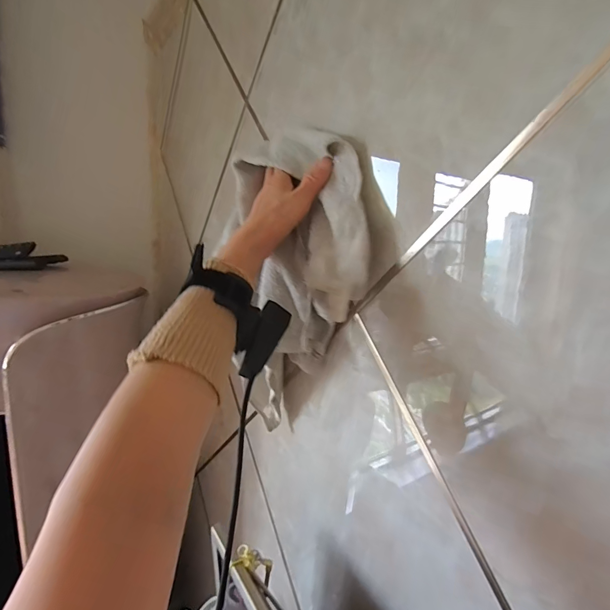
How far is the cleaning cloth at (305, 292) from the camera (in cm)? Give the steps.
Opposite edges: (240, 156), (273, 429)
Physical size ≈ 31.2 cm
Size in pixels = √((273 - 240)² + (429 - 156)²) = 275 px
Focal length ≈ 370 px
Distance = focal length × physical size / size in pixels = 370 × 31.2 / 275 = 42.0 cm
